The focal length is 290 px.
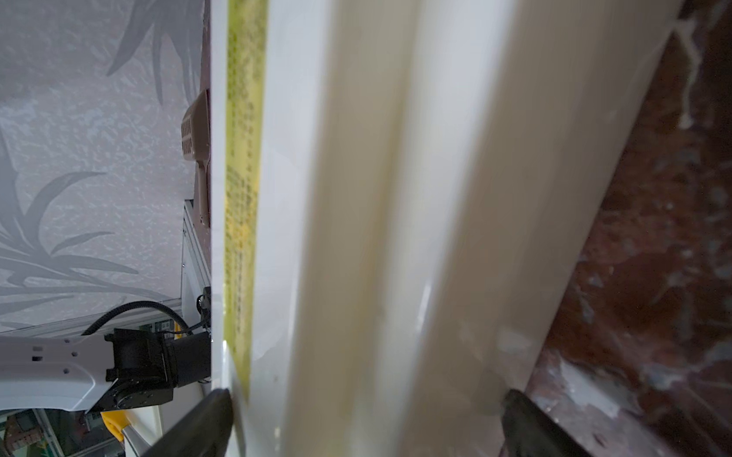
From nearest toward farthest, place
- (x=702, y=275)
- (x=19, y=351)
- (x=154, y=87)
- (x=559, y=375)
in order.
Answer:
(x=702, y=275) → (x=559, y=375) → (x=19, y=351) → (x=154, y=87)

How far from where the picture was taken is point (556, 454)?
0.067m

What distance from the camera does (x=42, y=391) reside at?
29.7 centimetres

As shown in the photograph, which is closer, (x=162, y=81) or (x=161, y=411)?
(x=161, y=411)

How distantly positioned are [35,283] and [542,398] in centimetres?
83.5

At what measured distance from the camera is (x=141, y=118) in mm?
497

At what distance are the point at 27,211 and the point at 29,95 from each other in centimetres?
19.1

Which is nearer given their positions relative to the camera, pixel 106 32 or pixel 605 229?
pixel 605 229

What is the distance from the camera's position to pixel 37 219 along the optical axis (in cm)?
50.1

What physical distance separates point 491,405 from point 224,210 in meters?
0.108

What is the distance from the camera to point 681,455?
8.1cm

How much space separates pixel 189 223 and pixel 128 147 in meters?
0.159

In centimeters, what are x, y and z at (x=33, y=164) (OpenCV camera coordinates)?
(-52.2, -9.4, 45.6)

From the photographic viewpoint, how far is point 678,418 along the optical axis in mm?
81

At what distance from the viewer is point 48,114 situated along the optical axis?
43.4cm

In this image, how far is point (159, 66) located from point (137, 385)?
0.441 metres

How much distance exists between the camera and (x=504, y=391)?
10.3cm

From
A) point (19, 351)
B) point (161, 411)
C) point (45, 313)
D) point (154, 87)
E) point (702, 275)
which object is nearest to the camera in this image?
point (702, 275)

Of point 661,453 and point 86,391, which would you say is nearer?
point 661,453

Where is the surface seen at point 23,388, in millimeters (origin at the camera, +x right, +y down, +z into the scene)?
(-343, 150, 286)

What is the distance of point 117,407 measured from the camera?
34.6 centimetres

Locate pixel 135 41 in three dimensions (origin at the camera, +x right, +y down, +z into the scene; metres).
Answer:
(-0.344, -0.260, 0.439)

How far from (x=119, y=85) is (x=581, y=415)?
642mm
